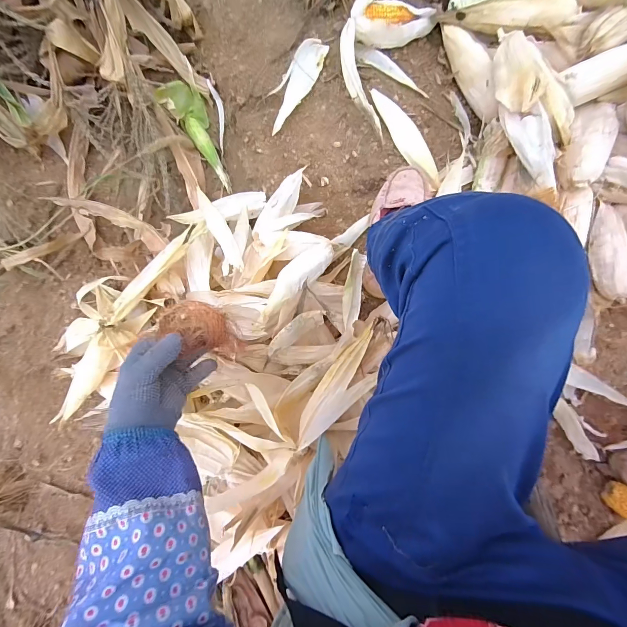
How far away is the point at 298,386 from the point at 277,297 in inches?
5.84

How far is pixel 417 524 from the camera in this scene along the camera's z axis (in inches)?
9.80

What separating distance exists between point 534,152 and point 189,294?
24.19 inches

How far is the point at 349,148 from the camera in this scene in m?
0.66

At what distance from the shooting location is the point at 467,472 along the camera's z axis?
0.23 m

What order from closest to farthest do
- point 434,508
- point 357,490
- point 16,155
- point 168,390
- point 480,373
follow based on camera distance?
point 480,373, point 434,508, point 357,490, point 168,390, point 16,155

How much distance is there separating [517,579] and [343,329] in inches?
14.98

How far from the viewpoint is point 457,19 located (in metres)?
0.62

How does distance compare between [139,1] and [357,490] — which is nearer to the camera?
[357,490]

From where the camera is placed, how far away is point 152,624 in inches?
9.71

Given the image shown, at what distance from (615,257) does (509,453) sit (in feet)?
1.81

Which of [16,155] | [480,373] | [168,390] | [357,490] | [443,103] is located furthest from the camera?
[16,155]

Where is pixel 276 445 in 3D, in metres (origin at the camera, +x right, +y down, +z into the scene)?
(-0.056, 0.200, 0.513)

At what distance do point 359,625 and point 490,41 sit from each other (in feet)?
2.95

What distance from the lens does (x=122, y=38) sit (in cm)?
73.0

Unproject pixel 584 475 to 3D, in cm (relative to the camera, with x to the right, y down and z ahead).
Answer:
(48.4, 28.9, 60.5)

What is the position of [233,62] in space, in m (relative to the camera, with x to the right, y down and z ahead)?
(-0.173, -0.541, 0.730)

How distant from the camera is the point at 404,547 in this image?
0.831 ft

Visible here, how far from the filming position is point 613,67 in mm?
547

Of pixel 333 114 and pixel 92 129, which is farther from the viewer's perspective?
pixel 92 129

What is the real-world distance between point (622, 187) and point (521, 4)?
36.9cm

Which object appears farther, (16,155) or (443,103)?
(16,155)

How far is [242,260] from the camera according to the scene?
64.4cm
